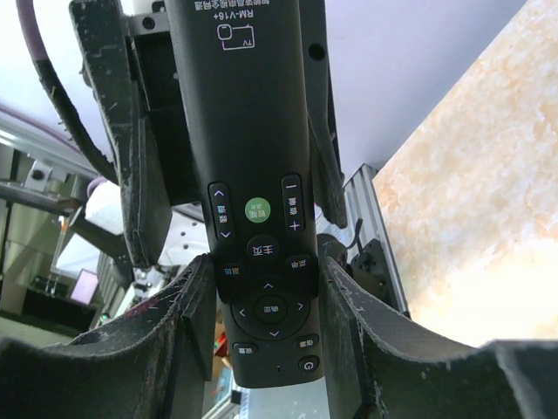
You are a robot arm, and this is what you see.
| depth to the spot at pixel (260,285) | 0.134 meters. |
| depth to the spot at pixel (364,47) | 0.634 meters. |
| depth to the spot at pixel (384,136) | 0.737 meters. |
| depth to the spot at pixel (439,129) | 0.592 meters. |
